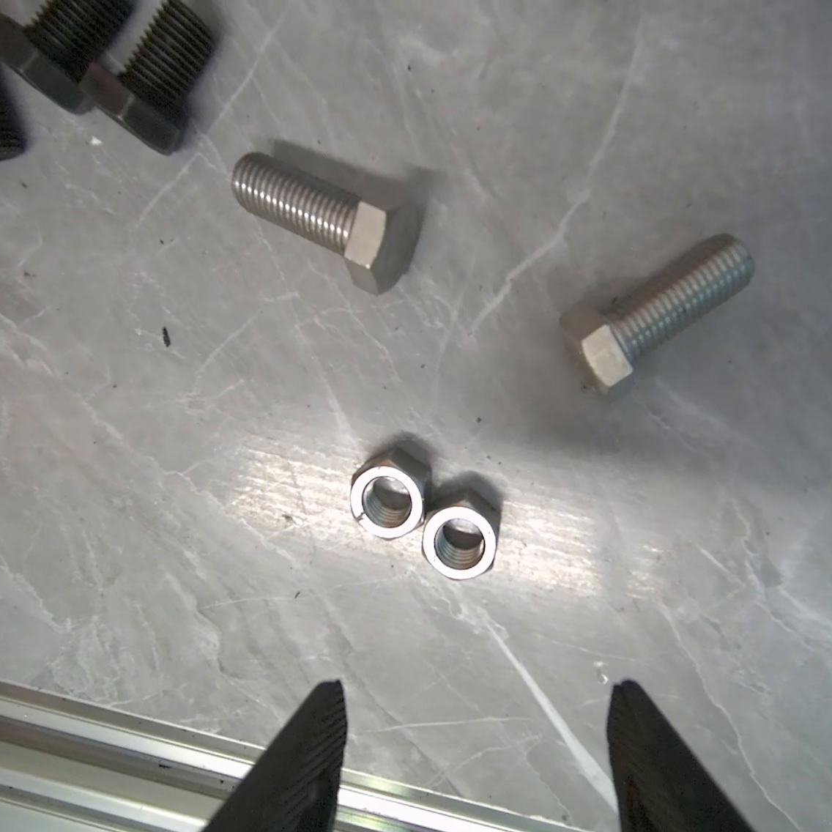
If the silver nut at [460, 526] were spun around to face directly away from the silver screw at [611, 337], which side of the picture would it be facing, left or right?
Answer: left
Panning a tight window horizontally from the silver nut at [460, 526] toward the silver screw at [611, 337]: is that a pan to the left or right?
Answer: right
